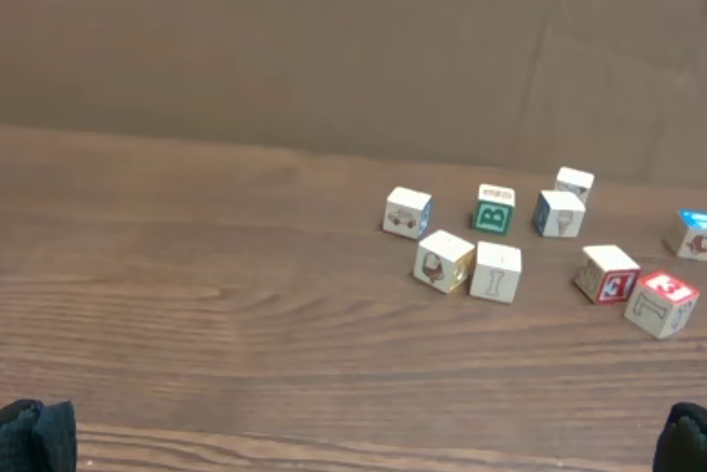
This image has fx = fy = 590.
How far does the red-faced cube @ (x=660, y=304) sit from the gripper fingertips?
Roughly 36.3 centimetres.
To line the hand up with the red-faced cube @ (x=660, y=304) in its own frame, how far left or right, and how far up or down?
Right by 21.1 centimetres / down by 14.5 centimetres.
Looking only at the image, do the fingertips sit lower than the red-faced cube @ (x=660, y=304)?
Yes.
